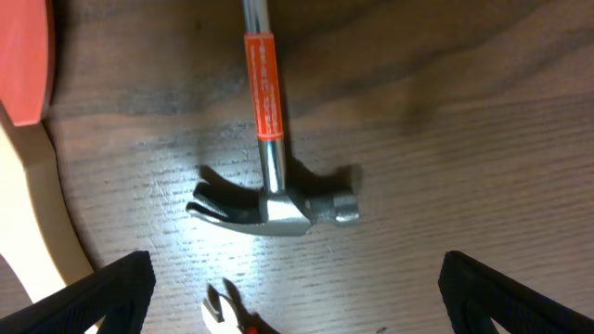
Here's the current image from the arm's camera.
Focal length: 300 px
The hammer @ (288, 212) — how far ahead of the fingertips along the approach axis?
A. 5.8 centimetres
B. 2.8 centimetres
B.
